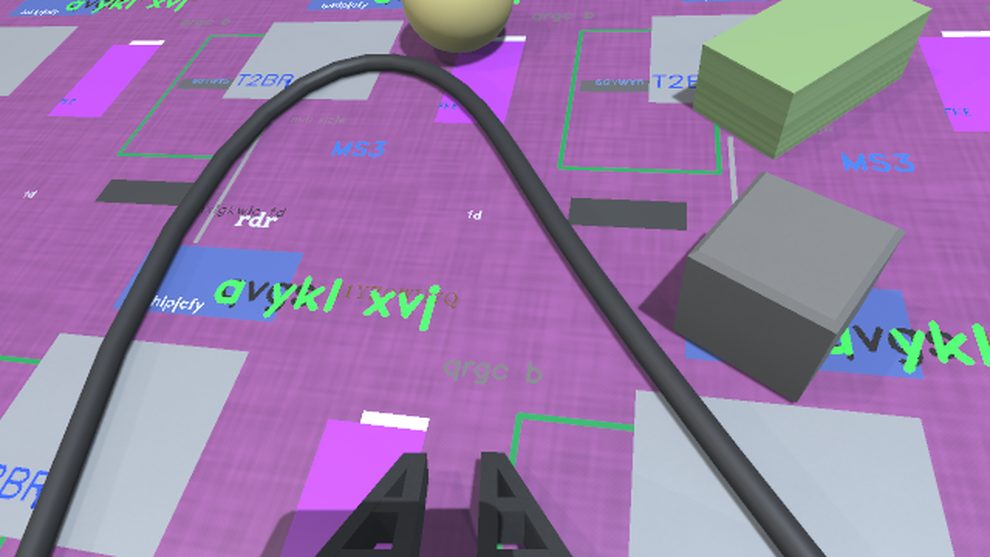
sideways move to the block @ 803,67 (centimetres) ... 9.1 right
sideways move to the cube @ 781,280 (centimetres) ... 6.3 right
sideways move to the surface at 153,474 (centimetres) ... 7.0 left
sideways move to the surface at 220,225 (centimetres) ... 7.6 left
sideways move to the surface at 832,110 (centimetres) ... 10.6 right
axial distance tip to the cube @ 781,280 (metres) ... 0.009
